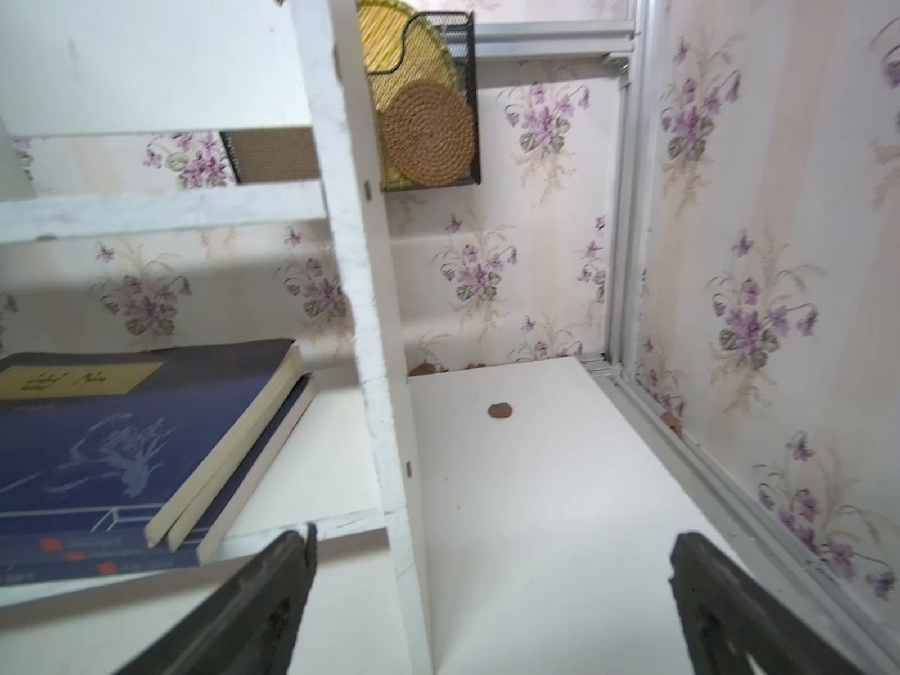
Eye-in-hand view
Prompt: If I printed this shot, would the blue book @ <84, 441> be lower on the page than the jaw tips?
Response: No.

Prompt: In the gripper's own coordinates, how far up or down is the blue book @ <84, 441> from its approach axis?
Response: Down: 1.2 inches.

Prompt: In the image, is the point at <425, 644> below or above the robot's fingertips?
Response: Below.

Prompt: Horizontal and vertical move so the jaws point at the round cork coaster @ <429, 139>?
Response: Left: 2.4 inches, up: 3.2 inches.

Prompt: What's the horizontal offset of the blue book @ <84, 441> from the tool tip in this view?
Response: Left: 7.2 inches.

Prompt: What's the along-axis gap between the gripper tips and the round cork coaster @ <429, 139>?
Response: 15.6 inches.

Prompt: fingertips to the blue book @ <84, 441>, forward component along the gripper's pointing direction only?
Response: 2.8 inches.

